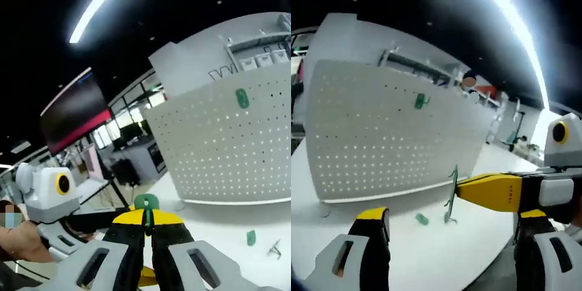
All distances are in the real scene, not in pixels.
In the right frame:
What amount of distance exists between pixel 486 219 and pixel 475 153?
13.18 inches

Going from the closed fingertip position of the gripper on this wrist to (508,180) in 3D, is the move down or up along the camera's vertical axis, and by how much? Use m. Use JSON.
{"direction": "up", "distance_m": 0.028}

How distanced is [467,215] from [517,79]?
4171 mm

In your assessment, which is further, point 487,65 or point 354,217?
point 487,65

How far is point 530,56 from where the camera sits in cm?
156.4

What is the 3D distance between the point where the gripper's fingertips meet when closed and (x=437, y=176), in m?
0.40

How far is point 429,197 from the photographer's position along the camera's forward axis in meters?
0.45

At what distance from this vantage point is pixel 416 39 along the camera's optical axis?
2225 millimetres

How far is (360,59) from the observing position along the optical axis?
1.81 meters

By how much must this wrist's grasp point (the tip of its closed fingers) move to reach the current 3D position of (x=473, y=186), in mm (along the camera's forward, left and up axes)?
(-37, -16, 24)

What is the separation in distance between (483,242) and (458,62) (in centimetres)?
392.6

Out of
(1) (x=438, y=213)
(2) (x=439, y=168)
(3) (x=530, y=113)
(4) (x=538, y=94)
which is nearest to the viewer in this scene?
(1) (x=438, y=213)

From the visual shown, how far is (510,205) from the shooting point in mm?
73

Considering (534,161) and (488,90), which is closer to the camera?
(534,161)

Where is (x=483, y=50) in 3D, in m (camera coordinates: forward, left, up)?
(2.333, -1.074, 2.314)

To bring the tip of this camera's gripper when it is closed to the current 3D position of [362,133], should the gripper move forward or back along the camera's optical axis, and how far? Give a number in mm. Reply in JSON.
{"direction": "forward", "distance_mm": 152}

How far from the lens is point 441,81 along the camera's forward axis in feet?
9.80

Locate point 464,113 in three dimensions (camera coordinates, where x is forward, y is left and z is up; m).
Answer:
(0.461, -0.103, 0.119)

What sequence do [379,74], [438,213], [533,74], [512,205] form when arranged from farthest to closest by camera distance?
[533,74], [438,213], [379,74], [512,205]

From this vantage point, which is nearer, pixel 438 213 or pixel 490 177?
pixel 490 177

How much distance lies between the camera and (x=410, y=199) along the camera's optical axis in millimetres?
414

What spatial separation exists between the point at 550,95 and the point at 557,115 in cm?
134.8

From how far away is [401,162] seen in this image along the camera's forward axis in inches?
14.96

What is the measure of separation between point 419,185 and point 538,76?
11.354 ft

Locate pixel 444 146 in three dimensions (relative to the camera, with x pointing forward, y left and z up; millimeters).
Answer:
(468, -30, -3)

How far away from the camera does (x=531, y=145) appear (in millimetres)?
3115

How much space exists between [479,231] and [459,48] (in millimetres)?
3539
